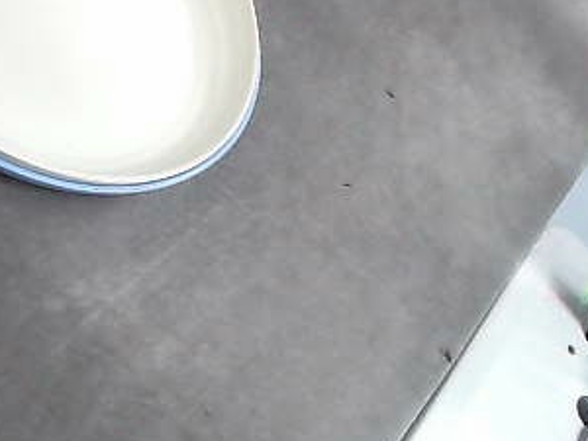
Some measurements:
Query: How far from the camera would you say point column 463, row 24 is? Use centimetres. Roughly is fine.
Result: Approximately 61 centimetres.
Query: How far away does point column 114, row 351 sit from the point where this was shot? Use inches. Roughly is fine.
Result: Approximately 14 inches.
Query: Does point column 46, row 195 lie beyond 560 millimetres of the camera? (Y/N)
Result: N.
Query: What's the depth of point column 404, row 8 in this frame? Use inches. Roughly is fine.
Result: Approximately 23 inches.
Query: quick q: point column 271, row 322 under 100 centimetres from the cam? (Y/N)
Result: Y.
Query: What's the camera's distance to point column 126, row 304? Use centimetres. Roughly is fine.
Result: Approximately 38 centimetres.
